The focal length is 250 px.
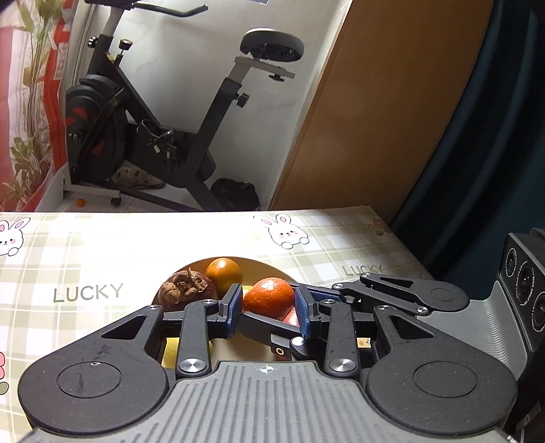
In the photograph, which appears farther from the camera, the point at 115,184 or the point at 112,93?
the point at 115,184

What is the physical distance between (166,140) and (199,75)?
50.5 centimetres

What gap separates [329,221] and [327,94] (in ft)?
0.864

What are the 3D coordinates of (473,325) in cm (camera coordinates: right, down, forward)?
(12.3, 5.7, 10.6)

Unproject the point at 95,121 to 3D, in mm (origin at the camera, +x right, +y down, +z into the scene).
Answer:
(-686, -435, 785)

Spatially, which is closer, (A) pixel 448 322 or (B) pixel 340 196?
(A) pixel 448 322

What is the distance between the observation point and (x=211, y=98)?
1046mm

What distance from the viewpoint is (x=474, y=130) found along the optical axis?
1.295 feet

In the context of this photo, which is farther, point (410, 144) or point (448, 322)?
point (410, 144)

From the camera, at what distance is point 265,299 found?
0.516 feet

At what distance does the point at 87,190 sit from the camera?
0.959m

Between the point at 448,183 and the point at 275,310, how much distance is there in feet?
1.811

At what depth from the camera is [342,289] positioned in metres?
0.170

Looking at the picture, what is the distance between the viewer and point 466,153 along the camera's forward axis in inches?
16.68

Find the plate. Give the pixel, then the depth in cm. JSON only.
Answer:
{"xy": [271, 270], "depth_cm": 31.7}

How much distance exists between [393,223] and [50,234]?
0.740m

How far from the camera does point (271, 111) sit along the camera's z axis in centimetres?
109.0

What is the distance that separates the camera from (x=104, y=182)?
1015mm
